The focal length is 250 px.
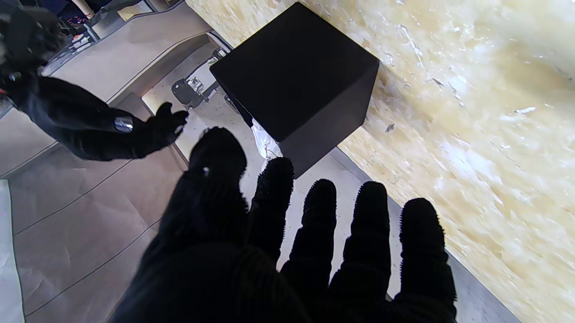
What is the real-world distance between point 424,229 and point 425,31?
172mm

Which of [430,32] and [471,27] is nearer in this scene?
[471,27]

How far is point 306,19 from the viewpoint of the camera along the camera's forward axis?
0.306 m

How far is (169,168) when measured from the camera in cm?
68.1

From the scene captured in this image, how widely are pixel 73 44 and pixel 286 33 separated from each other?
36.74 inches

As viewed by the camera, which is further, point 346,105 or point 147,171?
point 147,171

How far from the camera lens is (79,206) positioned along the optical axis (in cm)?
65.6

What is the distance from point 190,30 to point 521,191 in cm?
99.7

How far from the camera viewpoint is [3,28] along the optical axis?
0.213m

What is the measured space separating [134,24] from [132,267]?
83.7cm

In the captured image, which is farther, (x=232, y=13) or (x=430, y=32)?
(x=232, y=13)

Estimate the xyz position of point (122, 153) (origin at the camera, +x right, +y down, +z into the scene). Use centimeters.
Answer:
(-17.5, -1.3, 26.3)

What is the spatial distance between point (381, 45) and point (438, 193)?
9.18 inches

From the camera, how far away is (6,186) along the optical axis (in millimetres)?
725

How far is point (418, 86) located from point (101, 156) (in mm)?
339

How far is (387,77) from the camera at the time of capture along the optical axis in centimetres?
28.1

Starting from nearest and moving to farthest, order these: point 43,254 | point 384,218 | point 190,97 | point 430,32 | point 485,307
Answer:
point 384,218 < point 430,32 < point 485,307 < point 43,254 < point 190,97

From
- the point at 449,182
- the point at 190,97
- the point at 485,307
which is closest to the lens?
the point at 449,182

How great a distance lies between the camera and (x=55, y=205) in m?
0.668

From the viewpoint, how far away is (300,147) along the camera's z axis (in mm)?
304

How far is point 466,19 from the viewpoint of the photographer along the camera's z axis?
0.562ft

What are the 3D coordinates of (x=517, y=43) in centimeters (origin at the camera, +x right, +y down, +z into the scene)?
(15.0, -7.9, 15.5)

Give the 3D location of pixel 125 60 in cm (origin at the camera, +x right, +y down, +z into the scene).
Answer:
(-53.4, -35.1, 81.3)
